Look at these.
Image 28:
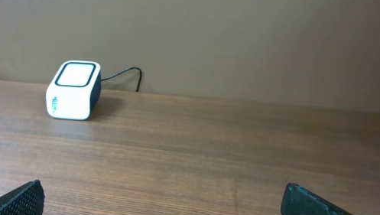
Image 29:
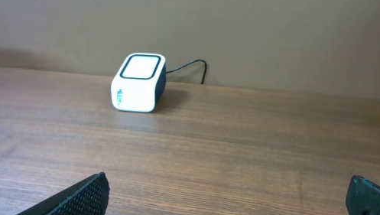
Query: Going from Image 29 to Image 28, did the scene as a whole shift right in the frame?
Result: no
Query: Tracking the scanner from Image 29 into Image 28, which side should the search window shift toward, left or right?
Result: left
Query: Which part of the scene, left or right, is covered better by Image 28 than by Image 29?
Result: right
